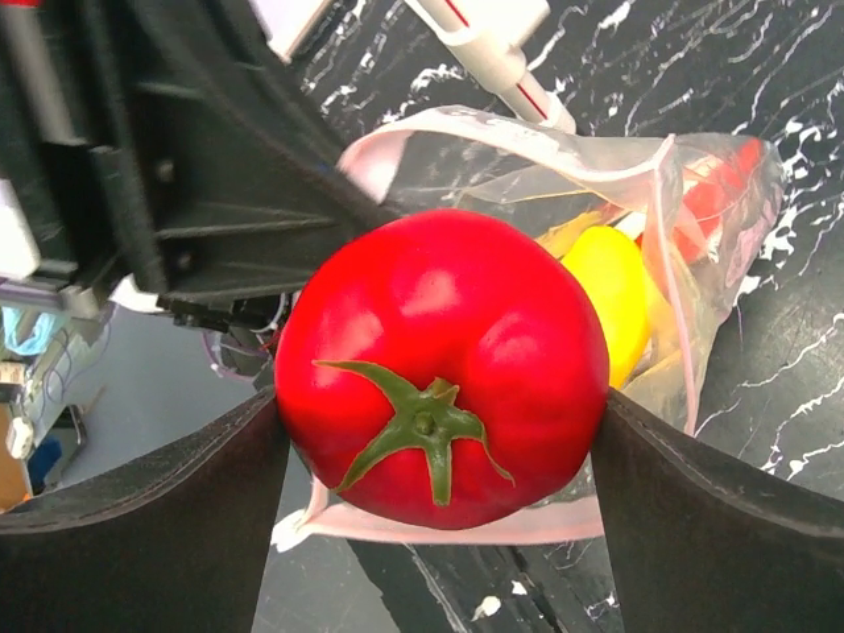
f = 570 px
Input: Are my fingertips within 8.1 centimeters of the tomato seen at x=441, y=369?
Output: yes
